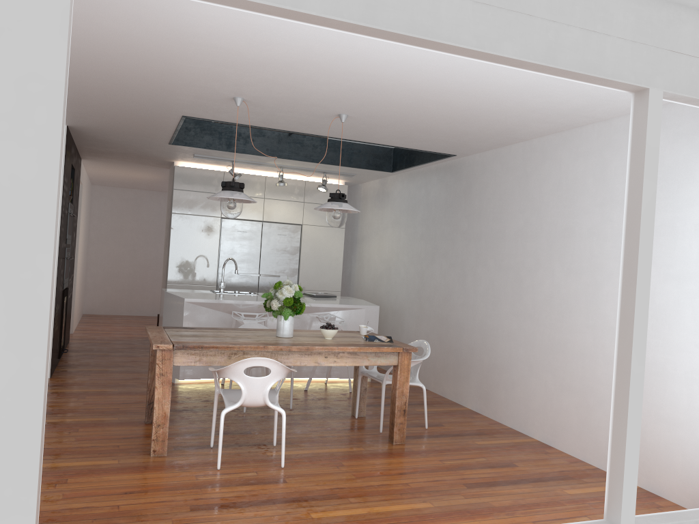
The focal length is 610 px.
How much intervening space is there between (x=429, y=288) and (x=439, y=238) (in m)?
0.58

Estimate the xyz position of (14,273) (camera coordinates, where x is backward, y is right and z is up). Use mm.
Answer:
(-1931, -1068, -36)

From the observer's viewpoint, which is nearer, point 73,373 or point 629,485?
point 629,485

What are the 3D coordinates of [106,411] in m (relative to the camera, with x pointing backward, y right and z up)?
(-4.91, -1.97, -1.21)

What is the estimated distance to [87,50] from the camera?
3632 millimetres

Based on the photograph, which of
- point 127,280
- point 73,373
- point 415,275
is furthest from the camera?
point 127,280

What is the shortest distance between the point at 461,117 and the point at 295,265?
168 inches

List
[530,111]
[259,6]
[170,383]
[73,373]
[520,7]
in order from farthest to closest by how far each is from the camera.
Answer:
[73,373] > [530,111] > [170,383] > [520,7] > [259,6]

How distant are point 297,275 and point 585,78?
6.08 meters

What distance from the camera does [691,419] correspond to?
3.63m

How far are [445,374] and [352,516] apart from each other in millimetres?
3291

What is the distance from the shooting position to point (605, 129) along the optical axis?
14.5ft

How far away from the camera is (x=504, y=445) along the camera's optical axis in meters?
4.71

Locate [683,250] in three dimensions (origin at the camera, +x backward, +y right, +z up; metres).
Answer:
(-3.76, 2.07, 0.07)

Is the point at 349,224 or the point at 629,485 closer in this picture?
the point at 629,485

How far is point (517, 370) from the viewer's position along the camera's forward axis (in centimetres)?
521

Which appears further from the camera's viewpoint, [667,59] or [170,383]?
[170,383]

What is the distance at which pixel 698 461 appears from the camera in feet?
11.7

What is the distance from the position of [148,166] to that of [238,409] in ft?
15.2

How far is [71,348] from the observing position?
25.5ft

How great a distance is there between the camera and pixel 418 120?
15.8 feet

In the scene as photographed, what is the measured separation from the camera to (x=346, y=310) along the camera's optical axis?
6.68m

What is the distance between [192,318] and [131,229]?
661 centimetres
